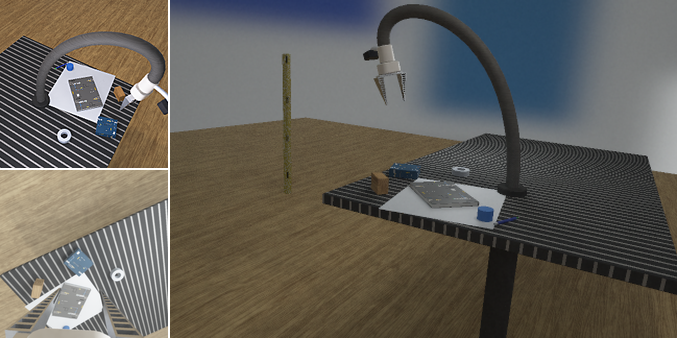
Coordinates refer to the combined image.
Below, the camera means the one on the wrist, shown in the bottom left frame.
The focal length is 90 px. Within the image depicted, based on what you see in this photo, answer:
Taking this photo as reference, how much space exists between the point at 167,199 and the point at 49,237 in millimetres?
934

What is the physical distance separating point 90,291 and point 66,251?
0.232m

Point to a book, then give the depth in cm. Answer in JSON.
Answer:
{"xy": [70, 301], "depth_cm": 45.4}

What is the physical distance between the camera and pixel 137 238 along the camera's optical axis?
0.412 metres

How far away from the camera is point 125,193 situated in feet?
3.130

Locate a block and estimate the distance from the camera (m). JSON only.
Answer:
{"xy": [37, 288], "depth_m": 0.362}

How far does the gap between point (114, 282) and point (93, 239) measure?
10.02 inches

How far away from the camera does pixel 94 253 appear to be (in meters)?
0.403

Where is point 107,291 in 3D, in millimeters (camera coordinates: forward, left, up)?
(487, -123, -198)

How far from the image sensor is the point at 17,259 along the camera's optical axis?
100.2 centimetres

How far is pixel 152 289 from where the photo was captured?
0.532m

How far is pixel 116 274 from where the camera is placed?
18.05 inches

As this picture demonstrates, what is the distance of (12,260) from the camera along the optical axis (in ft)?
3.268

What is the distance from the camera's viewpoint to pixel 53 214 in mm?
913

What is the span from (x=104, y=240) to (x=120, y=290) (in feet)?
0.972

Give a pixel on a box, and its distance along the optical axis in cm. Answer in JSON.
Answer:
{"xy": [78, 262], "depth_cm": 37.3}

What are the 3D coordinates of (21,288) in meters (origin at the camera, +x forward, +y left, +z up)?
(0.404, 0.277, -0.153)
